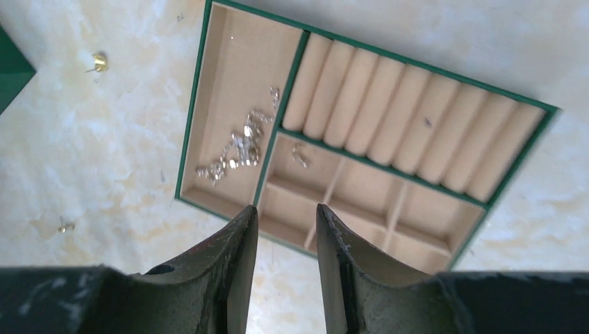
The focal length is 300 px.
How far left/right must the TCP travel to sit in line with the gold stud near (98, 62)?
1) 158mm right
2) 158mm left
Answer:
2
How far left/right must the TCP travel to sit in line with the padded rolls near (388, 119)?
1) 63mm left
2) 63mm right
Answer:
2
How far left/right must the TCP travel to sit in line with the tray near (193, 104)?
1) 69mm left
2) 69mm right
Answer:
1
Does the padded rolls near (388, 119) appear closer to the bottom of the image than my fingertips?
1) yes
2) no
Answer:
2
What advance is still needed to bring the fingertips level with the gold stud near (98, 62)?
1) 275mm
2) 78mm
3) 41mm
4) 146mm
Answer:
4
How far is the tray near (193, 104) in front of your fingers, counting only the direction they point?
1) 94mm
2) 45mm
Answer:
1
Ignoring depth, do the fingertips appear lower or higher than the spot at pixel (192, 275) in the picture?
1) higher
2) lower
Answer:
1
